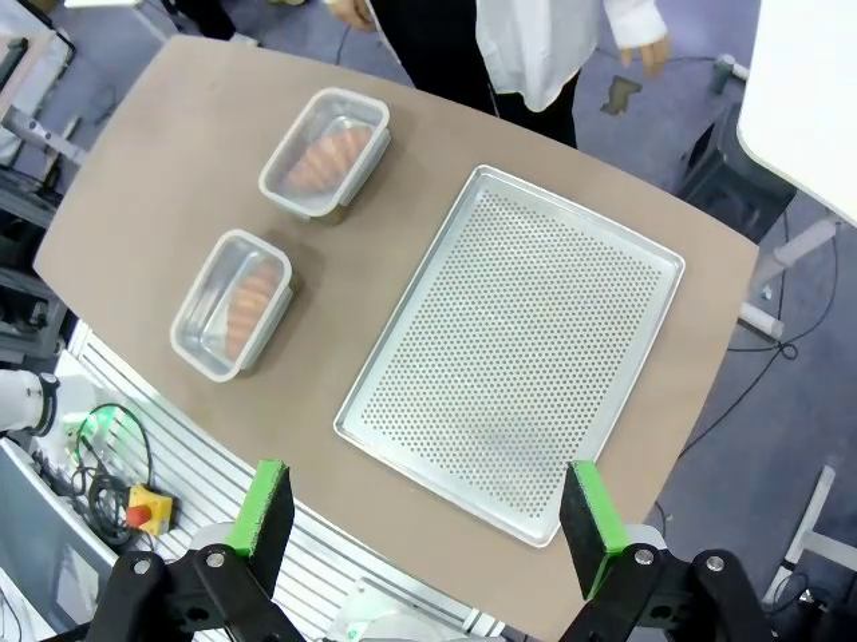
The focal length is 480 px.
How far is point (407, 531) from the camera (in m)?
0.58
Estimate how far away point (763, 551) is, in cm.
121.9
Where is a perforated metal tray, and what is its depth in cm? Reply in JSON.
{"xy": [498, 375], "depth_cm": 59.0}
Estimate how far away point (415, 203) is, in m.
0.65
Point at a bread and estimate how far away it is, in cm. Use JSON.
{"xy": [319, 170], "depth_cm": 68.3}
